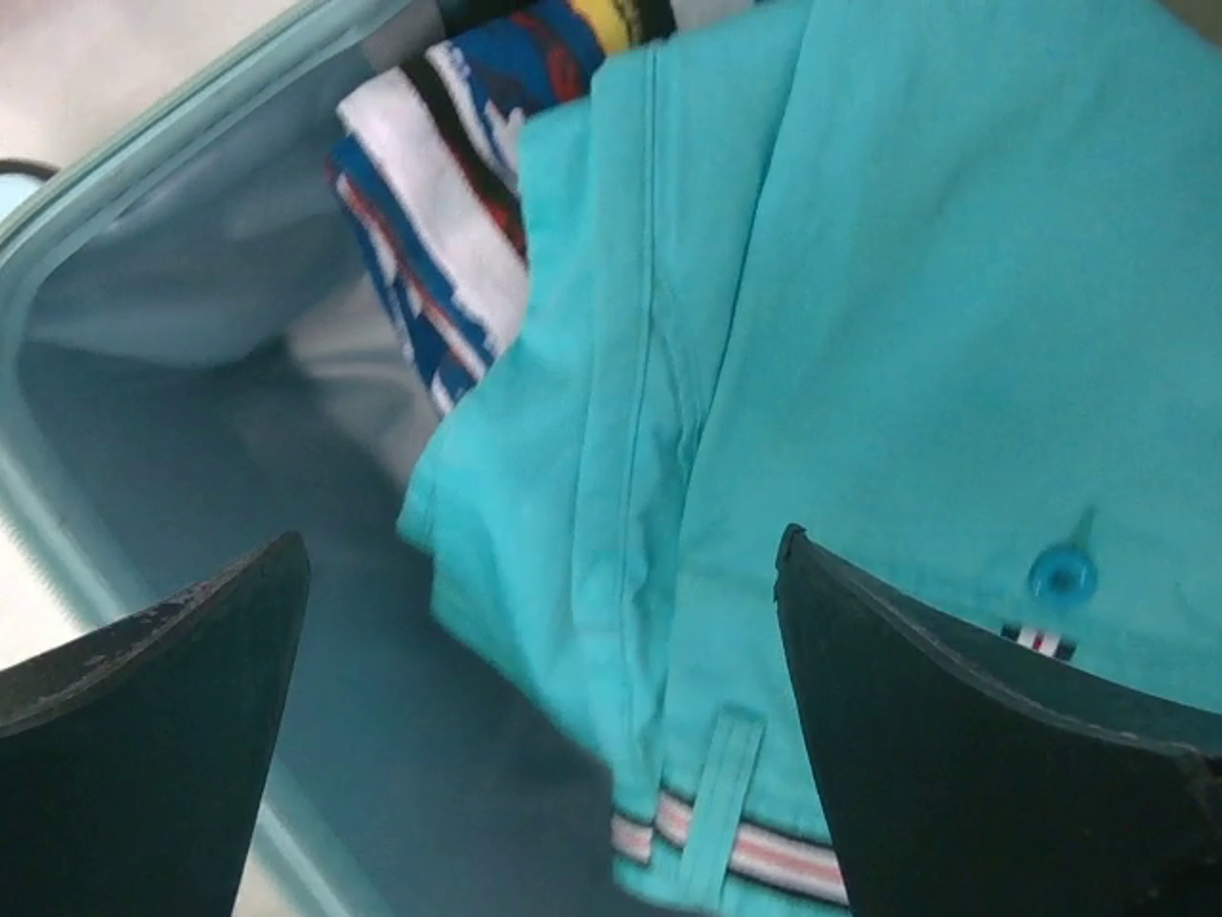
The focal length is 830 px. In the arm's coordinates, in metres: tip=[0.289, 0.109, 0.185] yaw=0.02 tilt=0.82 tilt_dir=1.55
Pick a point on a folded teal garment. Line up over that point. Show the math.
Folded teal garment: at (917, 287)
Spot straight below the gripper: (532, 503)
Error right in the image ≈ 0.092 m
Error up in the image ≈ 0.055 m
Image right, in the arm's axes = (cos(yaw), sin(yaw)) = (cos(0.02), sin(0.02)) = (1.000, 0.020)
Image up, in the arm's axes = (-sin(yaw), cos(yaw)) = (-0.020, 1.000)
Move = error right × image right + error up × image up = 0.092 × (1.000, 0.020) + 0.055 × (-0.020, 1.000) = (0.091, 0.057) m
Target = tip + move = (0.289, 0.109) + (0.091, 0.057) = (0.380, 0.166) m
Length of the move = √(0.091² + 0.057²) = 0.107 m
Lined up already (within 0.02 m)? 0.107 ≥ 0.02, so no
